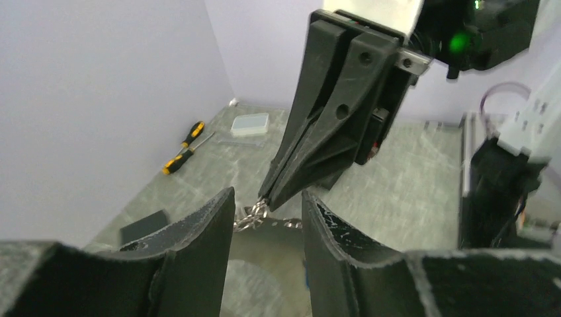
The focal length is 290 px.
(1) What depth does the camera see the spot at (314,99) at? Report lengths in cm. Digits only.
Solution: 18.3
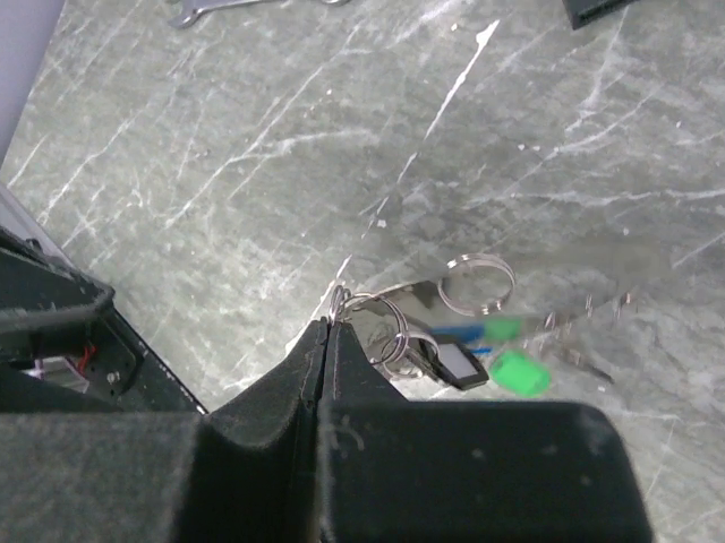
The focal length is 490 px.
(2) What depth does the camera see the spot at (179,35) at? Report lengths in cm. Digits only.
Solution: 50.7
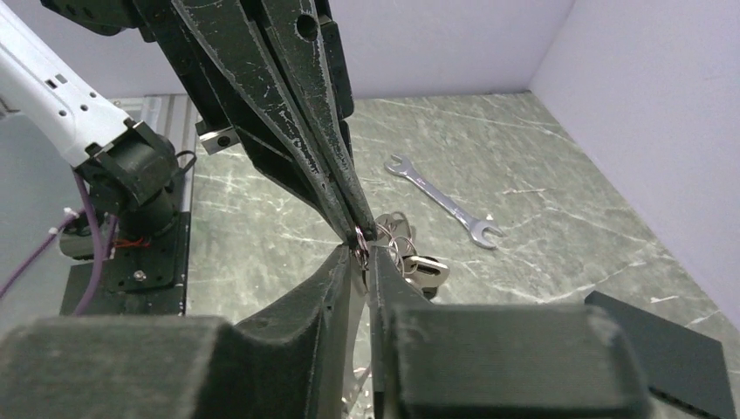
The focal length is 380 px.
(3) What depth does the camera see the spot at (181,34) at? Report lengths in cm. Digits only.
Solution: 14.3
